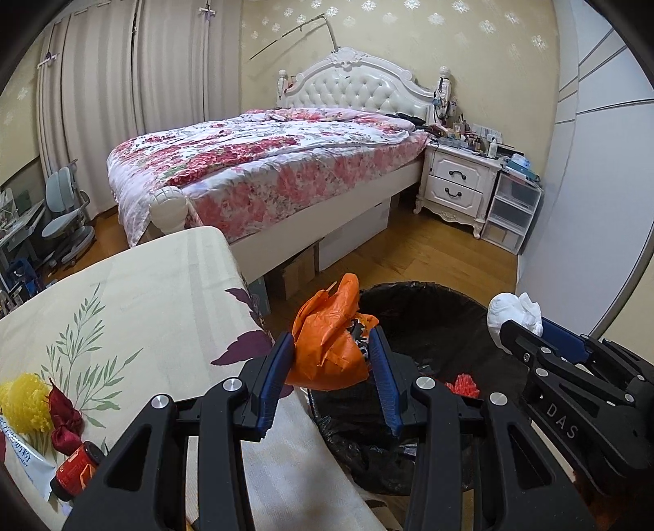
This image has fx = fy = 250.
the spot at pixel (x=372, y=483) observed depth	146 millimeters
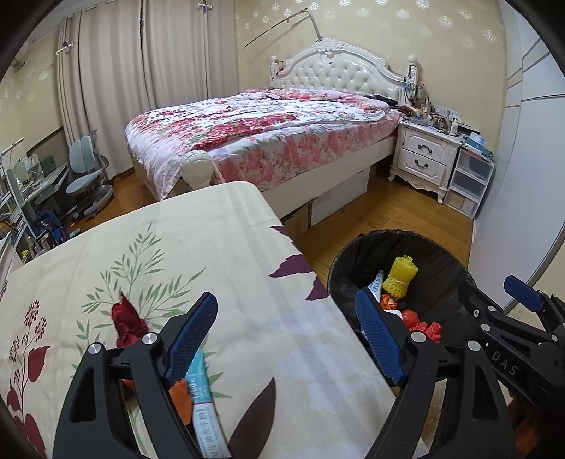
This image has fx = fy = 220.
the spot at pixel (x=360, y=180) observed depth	1393 millimeters
